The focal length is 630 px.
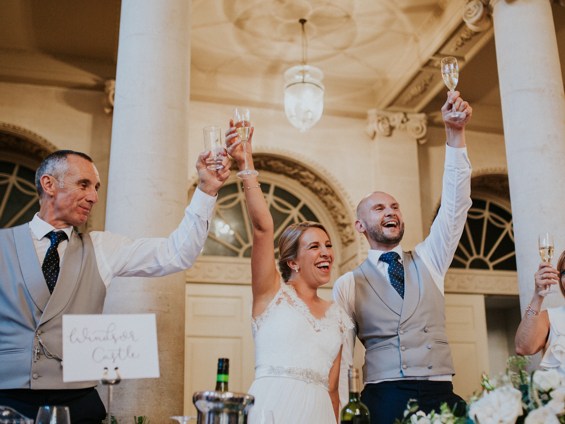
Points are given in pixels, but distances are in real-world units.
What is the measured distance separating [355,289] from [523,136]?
2544 mm

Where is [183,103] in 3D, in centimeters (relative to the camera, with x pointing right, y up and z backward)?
(-67, 73, -430)

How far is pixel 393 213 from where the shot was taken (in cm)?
313

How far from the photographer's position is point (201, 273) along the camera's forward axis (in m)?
8.24

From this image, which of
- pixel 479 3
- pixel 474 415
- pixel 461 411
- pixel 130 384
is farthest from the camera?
pixel 479 3

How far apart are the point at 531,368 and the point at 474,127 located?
5.96 m

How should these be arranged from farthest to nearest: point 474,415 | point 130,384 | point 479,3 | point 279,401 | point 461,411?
point 479,3 > point 130,384 > point 279,401 > point 461,411 > point 474,415

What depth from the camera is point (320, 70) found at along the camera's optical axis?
694 cm

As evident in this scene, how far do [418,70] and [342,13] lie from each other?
1.28 metres

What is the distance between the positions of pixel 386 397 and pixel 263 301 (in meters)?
0.73

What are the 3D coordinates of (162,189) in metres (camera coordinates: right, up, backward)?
(-0.75, 0.14, -3.99)

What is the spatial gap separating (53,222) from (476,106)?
7758 millimetres

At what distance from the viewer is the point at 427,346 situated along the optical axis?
2.90 m

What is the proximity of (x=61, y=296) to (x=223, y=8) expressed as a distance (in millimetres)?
5609

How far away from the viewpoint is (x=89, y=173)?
281 cm

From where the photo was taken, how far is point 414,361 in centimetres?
286

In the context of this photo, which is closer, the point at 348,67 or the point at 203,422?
the point at 203,422

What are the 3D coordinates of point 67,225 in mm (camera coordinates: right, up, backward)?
(-928, -60, -2768)

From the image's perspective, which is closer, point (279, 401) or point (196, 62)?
point (279, 401)

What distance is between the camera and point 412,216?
845cm

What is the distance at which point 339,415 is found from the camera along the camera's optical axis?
2.68 meters

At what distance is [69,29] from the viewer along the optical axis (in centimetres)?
767

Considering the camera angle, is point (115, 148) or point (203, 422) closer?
point (203, 422)
